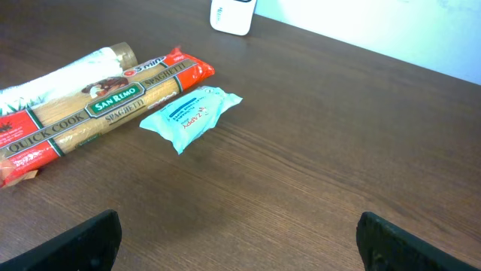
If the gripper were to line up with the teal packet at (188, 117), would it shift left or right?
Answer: Left
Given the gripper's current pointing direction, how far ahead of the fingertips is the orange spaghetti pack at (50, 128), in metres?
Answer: 0.193m
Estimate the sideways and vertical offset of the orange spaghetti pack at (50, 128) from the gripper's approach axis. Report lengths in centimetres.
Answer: 22.7cm left and 4.2cm down
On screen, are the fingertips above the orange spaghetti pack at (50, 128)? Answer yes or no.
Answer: No
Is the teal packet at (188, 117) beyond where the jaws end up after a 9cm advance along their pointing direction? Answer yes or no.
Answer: Yes
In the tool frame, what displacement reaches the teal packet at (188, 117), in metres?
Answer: 0.068m left, 0.043m down and 0.233m forward
